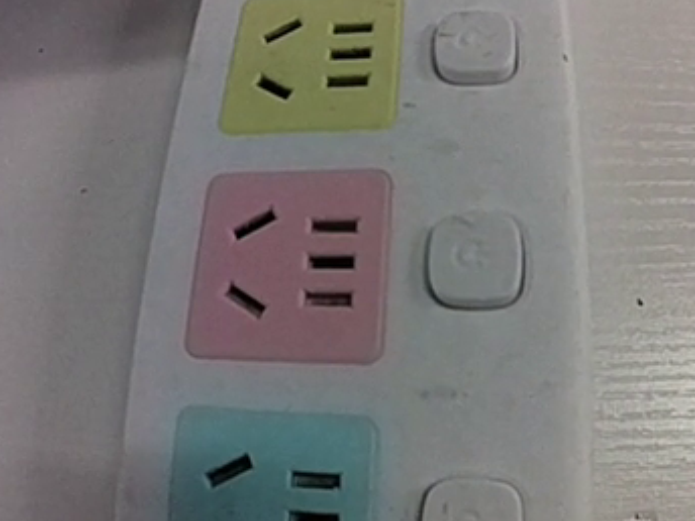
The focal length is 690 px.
> Would you say the teal socket at column 273, row 517 is behind the spot at column 134, row 217, depth-wise, from the camera's view? Write 1 for yes and 0 for no.
0
> Estimate the true distance between the spot at column 89, row 305 and the spot at column 142, row 475. Write numbers in words.
six centimetres
> Depth check: is the spot at column 471, row 154 in front of the spot at column 89, row 305 from the camera's point of view? Write 1 for yes and 0 for no.
1
